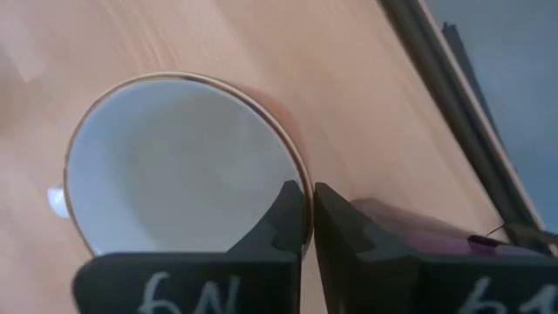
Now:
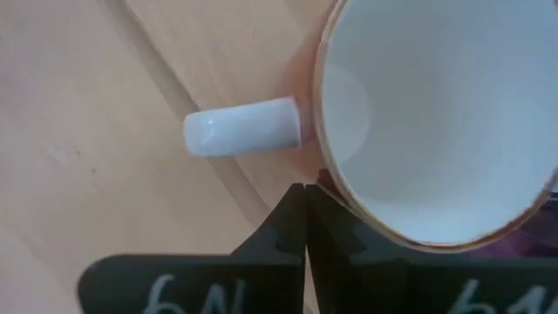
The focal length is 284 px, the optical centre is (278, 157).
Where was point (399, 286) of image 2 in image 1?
on the gripper
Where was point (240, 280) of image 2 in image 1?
on the gripper
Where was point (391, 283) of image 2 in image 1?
on the gripper
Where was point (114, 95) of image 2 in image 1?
hidden
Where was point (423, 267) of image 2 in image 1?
on the gripper
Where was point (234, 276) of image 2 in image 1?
on the gripper
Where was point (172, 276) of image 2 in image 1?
on the gripper
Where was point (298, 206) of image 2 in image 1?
on the gripper
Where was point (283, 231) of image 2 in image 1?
on the gripper
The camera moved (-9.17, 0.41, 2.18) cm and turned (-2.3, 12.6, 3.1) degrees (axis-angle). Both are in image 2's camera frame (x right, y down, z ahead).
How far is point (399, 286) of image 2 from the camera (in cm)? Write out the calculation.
Same point in image 1: it moves with the camera, so can't triangulate
Depth ≈ 4.1 cm
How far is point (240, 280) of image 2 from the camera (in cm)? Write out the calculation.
Same point in image 1: it moves with the camera, so can't triangulate
Depth ≈ 3.4 cm
